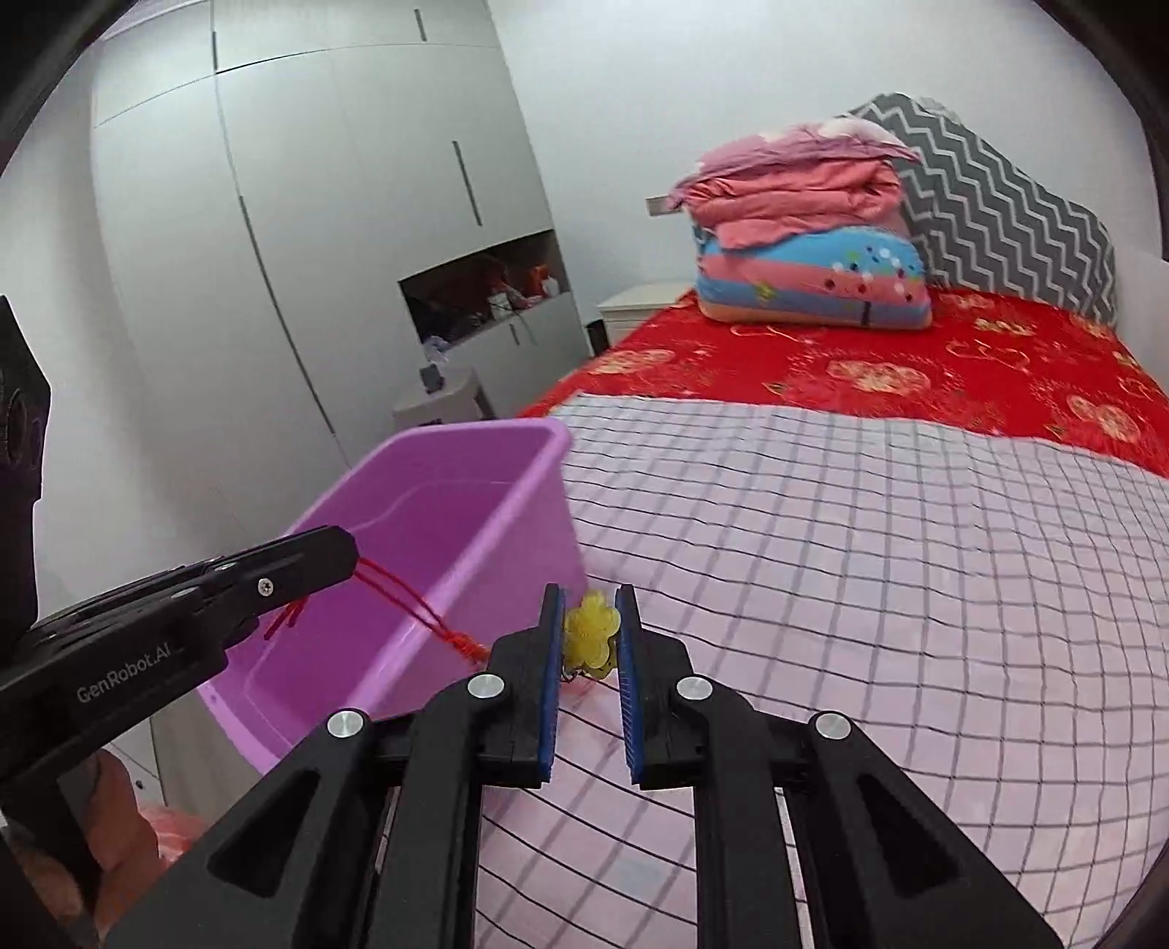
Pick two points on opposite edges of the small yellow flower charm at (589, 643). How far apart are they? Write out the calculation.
Actual size ≈ 2.2 cm
Endpoints: (586, 674), (596, 590)
Size in pixels = √((596 − 586)² + (674 − 590)²) = 85 px
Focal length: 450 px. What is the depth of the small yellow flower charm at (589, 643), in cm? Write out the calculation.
Distance from the camera = focal length × actual size ÷ size in pixels = 450 × 2.2 ÷ 85 = 11.6 cm
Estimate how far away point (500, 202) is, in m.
1.798
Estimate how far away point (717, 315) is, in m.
1.109
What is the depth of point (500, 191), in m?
1.776
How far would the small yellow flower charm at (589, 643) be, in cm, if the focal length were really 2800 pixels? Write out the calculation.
Distance from the camera = focal length × actual size ÷ size in pixels = 2800 × 2.2 ÷ 85 = 72.5 cm
